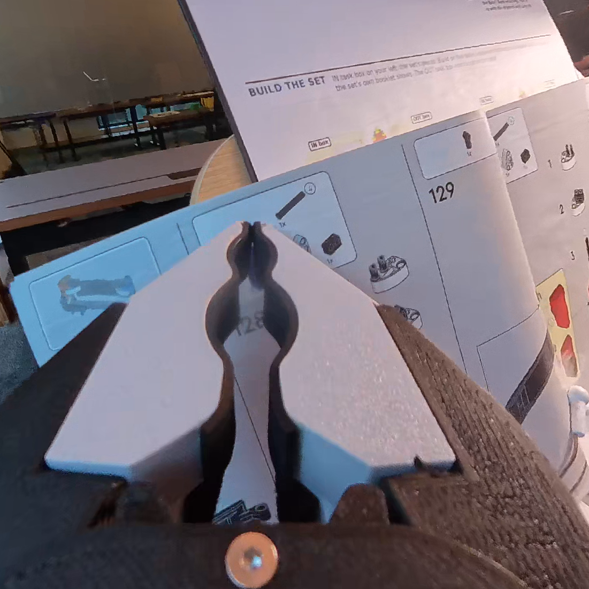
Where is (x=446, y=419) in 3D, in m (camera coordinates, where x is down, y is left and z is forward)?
(0.020, -0.025, 0.076)

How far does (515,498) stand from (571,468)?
7.82 inches

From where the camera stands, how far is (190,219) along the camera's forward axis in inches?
5.89

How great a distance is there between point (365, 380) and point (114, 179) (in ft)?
5.49

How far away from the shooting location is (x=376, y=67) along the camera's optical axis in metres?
0.22

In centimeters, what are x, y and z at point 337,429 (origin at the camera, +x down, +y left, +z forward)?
(2.1, -0.6, 7.2)

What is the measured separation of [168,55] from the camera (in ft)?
10.70

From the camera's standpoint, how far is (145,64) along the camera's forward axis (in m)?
3.21

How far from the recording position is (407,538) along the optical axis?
5.6 centimetres

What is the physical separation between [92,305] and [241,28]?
0.14 metres

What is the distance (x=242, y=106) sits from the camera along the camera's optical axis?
17.8cm

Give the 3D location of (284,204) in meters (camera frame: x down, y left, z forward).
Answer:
(-0.034, 0.004, 0.158)

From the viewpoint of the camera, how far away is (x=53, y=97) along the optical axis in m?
3.00

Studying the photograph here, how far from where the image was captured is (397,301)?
0.585ft

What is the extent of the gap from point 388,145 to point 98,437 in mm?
150

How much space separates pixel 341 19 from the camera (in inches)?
8.45
